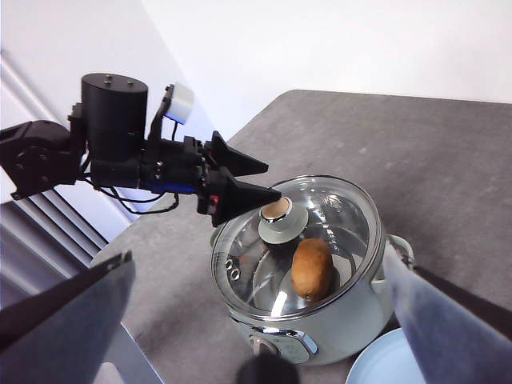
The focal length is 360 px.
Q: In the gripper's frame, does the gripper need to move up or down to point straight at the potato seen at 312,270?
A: The gripper should go down.
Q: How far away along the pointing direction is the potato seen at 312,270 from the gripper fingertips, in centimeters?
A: 28.7 cm forward.
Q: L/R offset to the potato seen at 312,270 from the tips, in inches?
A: It's 2.6 in right.
